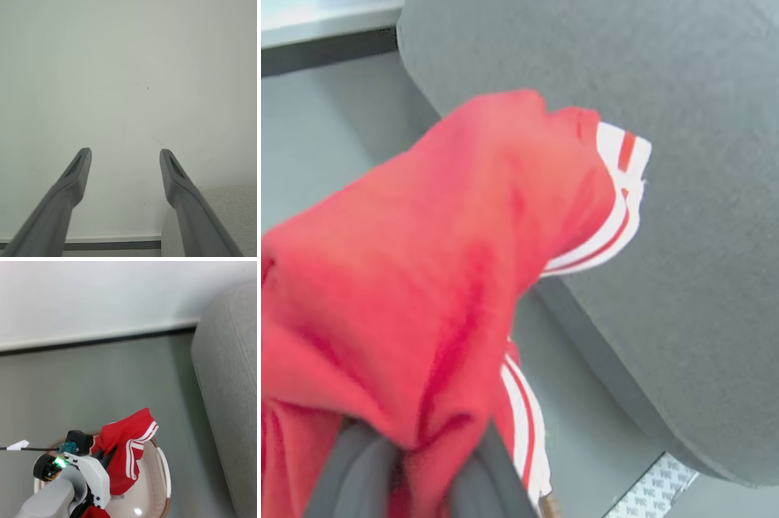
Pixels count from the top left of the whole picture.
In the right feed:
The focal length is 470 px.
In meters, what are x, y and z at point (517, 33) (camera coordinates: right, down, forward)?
(-0.005, -0.171, 0.386)

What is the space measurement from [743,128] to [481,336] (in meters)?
0.294

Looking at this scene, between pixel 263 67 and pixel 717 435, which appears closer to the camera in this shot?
pixel 717 435

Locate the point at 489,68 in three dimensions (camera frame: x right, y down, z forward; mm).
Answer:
(-28, -158, 414)

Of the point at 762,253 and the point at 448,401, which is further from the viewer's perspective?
the point at 762,253

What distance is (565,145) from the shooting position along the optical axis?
0.111m

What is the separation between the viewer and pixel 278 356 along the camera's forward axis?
7.5cm

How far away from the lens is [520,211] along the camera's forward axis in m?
0.096

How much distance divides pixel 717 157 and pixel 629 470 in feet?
1.113

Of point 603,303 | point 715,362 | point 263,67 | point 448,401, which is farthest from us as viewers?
point 263,67

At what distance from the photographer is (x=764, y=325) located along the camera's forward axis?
342 mm

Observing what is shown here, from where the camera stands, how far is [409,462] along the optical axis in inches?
2.87

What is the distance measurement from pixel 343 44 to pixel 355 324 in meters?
0.622

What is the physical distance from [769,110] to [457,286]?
0.976 ft

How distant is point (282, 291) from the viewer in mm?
78

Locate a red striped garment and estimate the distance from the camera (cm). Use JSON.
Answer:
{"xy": [405, 282], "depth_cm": 7.6}

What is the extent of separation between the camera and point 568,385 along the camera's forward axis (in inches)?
20.91

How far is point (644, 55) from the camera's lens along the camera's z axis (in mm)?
342
